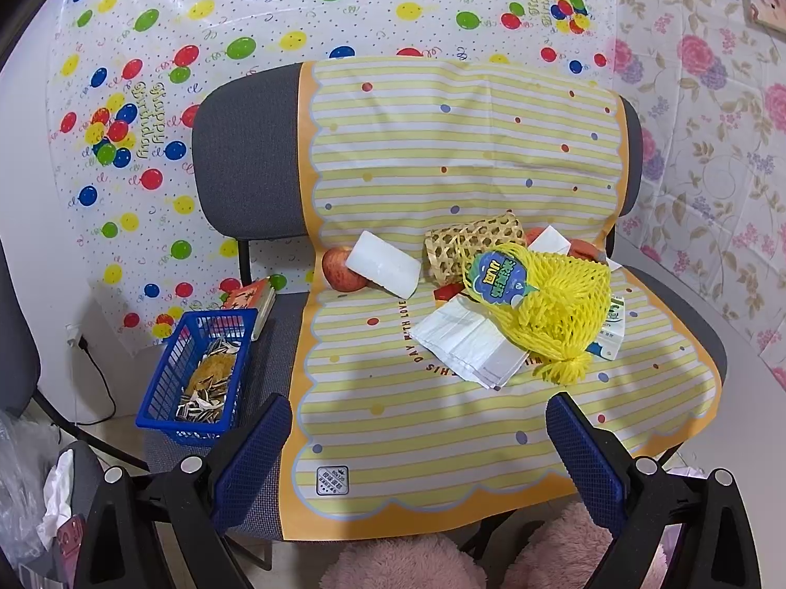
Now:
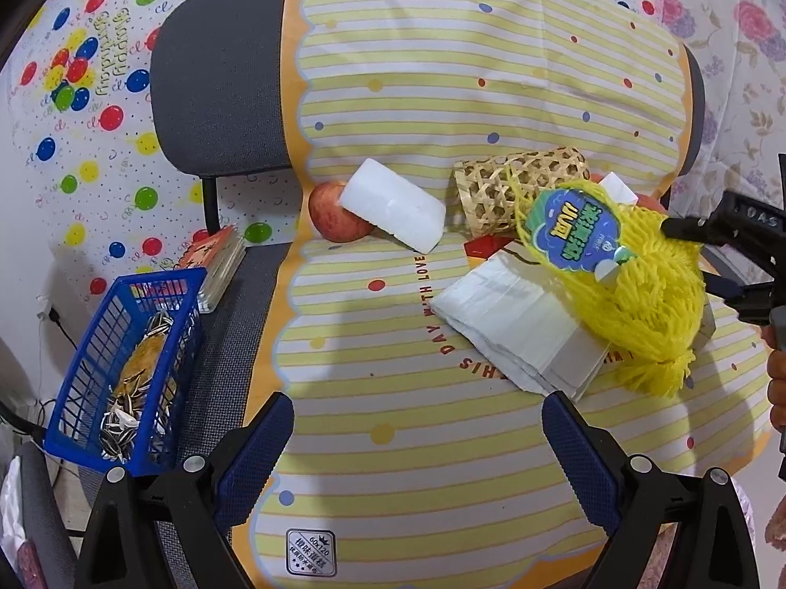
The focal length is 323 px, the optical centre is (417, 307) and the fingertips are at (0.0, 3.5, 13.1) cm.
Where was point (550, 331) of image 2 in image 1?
[486, 344]
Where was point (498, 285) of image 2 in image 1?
[454, 318]
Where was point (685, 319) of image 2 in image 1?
[579, 330]
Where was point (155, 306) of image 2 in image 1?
[212, 335]
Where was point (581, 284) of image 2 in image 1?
[504, 312]
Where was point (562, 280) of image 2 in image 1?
[493, 310]
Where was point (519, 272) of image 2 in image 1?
[470, 307]
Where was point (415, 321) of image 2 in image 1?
[398, 343]
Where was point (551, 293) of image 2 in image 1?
[489, 319]
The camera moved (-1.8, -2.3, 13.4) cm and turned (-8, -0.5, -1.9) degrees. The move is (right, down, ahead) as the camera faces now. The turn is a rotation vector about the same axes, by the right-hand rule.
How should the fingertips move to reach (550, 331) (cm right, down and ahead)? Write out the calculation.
Same point in image 1: (486, 344)
Lens distortion: too large to triangulate
Depth by eye: about 21.4 cm
Right of the camera: about 9.5 cm
Down from the camera: about 1.7 cm
From the fingertips = (right, down, depth) - fingertips = (9.5, 1.7, 21.4) - (0.0, 3.5, 13.1) = (9.5, -1.8, 8.3) cm
Between the fingers? no
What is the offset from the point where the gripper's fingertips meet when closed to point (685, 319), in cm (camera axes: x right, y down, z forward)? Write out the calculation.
Same point in image 1: (579, 330)
Lens distortion: too large to triangulate
Depth by eye: about 16.1 cm
Right of the camera: about 18.1 cm
Down from the camera: about 0.8 cm
From the fingertips = (right, down, depth) - fingertips = (18.1, 0.8, 16.1) - (0.0, 3.5, 13.1) = (18.1, -2.7, 3.0) cm
Between the fingers? no
